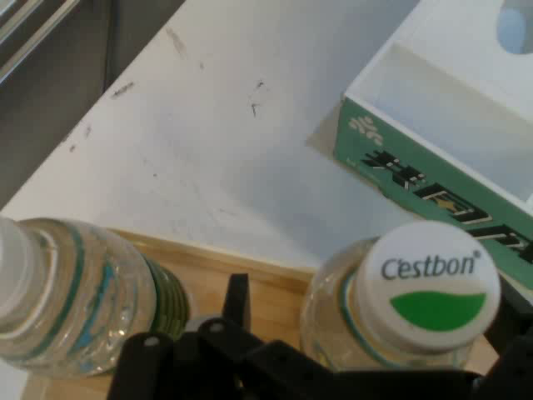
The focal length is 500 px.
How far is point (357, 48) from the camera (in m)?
0.366
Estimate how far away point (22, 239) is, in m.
0.139
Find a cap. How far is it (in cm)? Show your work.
Pixel: (428, 283)
Endpoints: (360, 306), (496, 268)
Size in the image = √((496 - 360)² + (306 - 268)²) = 141 px
True size ≈ 3.3 cm
Distance from the camera = focal length × true size / size in the image = 500 × 3.3 / 141 = 11.7 cm
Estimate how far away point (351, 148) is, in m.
0.308
